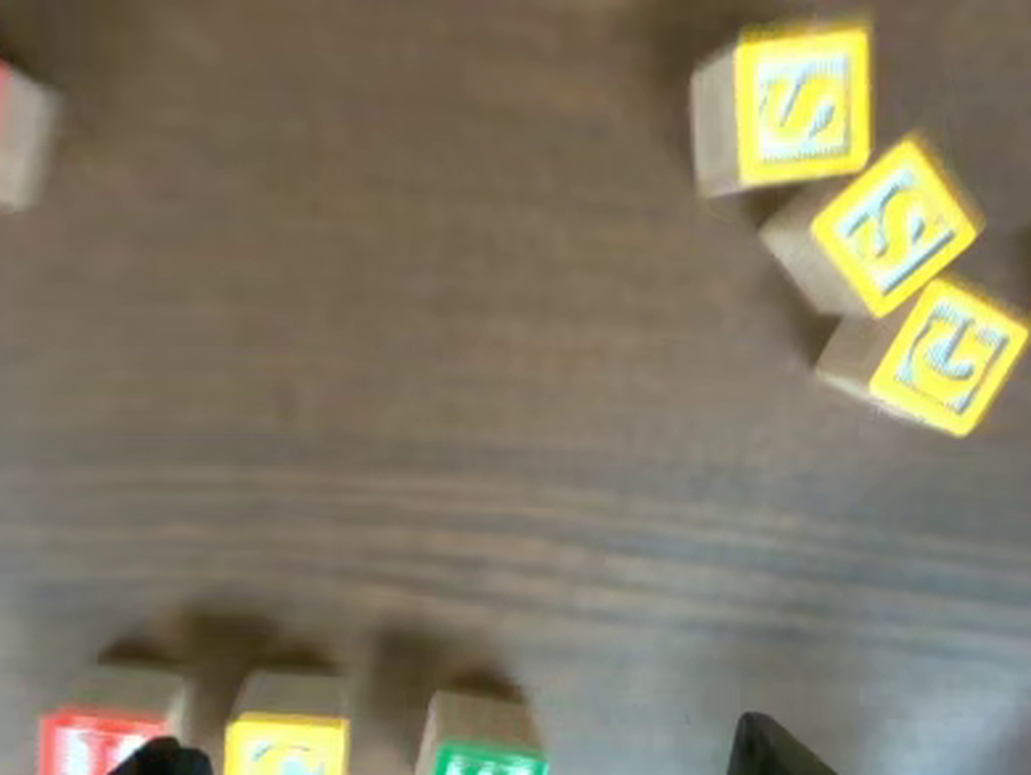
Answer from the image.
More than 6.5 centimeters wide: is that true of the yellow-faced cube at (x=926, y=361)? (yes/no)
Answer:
No.
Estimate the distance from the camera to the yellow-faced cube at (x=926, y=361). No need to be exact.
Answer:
About 21 centimeters.
